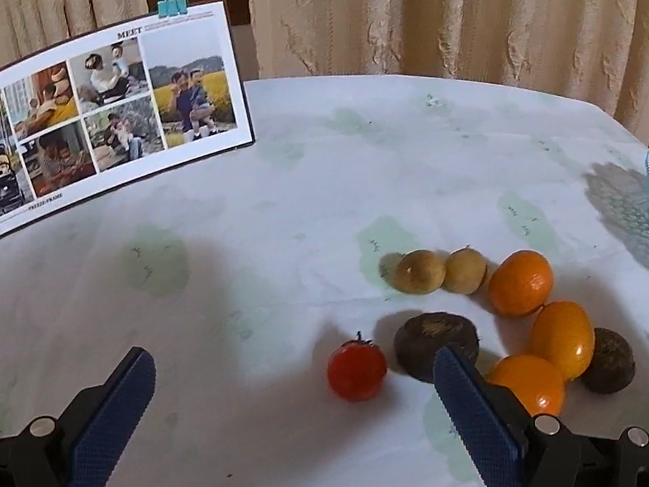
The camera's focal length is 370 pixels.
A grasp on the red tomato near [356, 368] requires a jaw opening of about 2.7 centimeters.
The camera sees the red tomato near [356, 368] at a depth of 15.0 centimeters.
